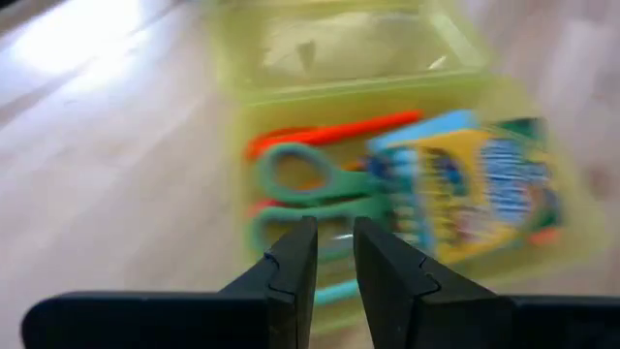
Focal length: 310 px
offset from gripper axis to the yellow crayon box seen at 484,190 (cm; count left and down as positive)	-10, 2
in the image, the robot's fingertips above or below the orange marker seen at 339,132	below
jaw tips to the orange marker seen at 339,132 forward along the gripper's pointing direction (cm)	14
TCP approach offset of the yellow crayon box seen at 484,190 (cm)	9
